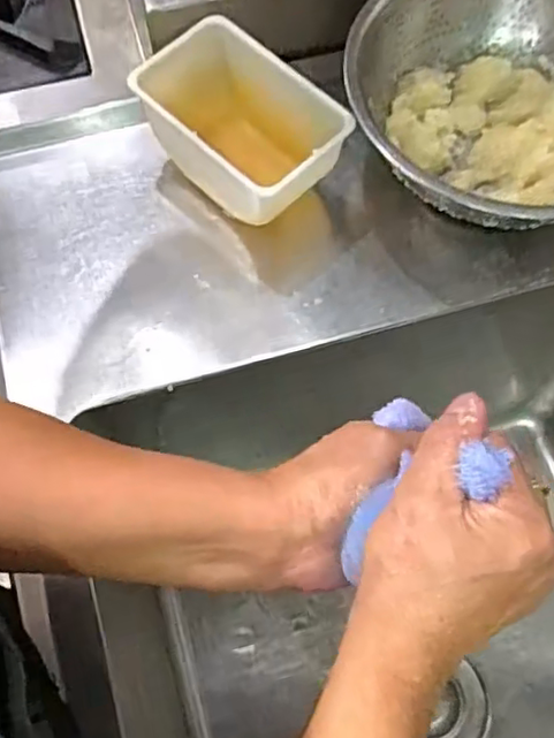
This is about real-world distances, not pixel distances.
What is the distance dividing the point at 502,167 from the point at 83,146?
32.0 cm

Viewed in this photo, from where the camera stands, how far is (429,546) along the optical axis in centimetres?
26.3

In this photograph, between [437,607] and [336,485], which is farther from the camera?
[336,485]

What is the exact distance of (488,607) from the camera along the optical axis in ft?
0.866

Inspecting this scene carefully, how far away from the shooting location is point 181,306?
1.662 feet

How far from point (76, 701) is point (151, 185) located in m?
0.370

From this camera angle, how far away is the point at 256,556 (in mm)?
314

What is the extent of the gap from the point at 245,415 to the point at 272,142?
0.202 m

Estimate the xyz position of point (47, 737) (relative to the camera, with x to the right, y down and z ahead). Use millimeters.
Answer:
(-111, 178, 323)

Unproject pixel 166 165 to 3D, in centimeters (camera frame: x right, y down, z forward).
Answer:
(-8.6, -15.7, 55.6)

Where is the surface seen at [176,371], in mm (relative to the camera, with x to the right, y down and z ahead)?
(-69, 3, 484)

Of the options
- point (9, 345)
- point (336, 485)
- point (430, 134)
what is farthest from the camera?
point (430, 134)

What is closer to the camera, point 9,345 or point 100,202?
point 9,345

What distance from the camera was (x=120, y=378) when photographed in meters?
0.478

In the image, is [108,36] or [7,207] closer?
[7,207]

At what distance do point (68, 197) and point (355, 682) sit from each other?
424 millimetres

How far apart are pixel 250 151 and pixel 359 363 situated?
180 mm

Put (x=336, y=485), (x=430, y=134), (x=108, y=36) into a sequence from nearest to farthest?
(x=336, y=485)
(x=430, y=134)
(x=108, y=36)

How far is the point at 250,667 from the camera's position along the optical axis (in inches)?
26.94

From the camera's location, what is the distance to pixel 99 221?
53.5 cm

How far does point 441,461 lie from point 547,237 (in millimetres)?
317

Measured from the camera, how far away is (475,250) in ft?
1.772

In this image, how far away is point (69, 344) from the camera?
0.486m
